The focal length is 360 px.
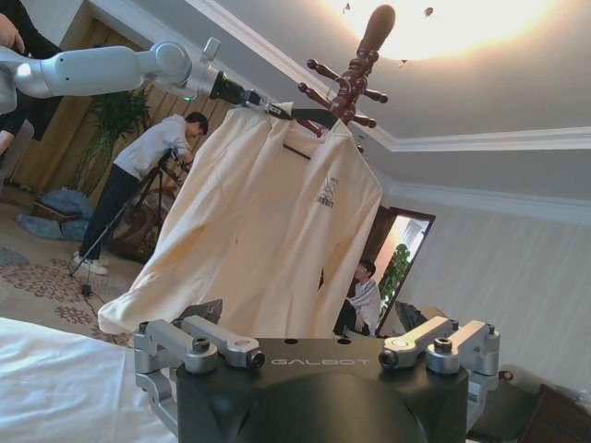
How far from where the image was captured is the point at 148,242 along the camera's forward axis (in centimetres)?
375.5

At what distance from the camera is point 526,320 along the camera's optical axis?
333.8cm

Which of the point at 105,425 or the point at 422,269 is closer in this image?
the point at 105,425

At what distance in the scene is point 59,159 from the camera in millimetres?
4499

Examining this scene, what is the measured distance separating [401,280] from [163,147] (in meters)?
3.43

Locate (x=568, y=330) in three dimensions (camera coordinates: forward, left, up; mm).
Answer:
(3034, -2355, -917)

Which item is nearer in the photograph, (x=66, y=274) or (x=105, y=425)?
(x=105, y=425)

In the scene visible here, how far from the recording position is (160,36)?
4057 millimetres

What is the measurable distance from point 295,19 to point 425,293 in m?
3.36

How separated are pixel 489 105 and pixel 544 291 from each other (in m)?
1.81

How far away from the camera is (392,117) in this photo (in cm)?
391.8

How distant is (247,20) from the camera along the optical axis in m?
3.42

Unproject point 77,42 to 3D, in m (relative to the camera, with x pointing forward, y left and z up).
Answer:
(4.243, 2.537, 2.140)

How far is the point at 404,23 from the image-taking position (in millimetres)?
1852

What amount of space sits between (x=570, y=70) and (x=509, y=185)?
6.029 ft

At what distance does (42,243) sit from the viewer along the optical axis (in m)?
3.10

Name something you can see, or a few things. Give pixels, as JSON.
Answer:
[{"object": "clothes hanger", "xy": [309, 116]}]

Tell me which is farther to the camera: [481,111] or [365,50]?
[481,111]
